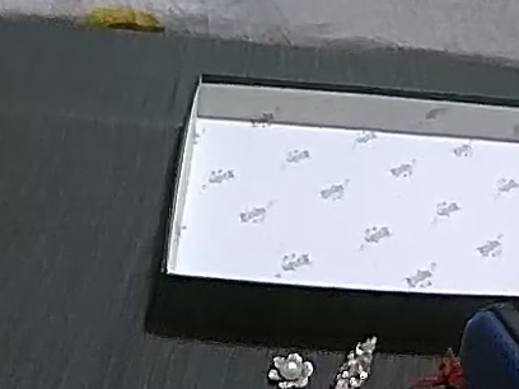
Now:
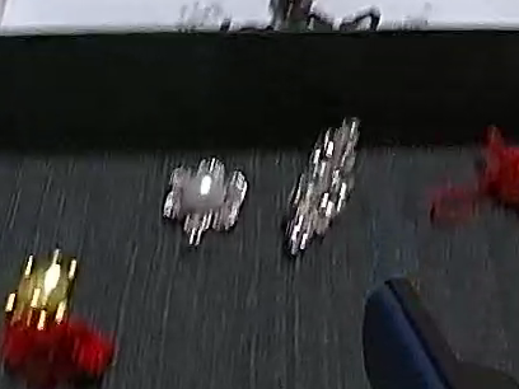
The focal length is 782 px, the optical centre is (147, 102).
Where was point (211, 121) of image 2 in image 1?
[297, 331]
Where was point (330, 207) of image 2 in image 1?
[355, 383]
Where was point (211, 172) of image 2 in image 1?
[295, 360]
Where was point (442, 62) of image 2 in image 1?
[426, 311]
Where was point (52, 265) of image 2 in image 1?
out of view
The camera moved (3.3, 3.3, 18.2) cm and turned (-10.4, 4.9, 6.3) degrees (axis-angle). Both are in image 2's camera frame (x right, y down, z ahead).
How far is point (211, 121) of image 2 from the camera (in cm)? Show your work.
Match in image 1: (297, 331)
Lens distortion: too large to triangulate
Depth: about 21.9 cm
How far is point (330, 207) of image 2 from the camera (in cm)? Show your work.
Match in image 1: (355, 383)
Lens distortion: too large to triangulate
Depth: about 19.4 cm
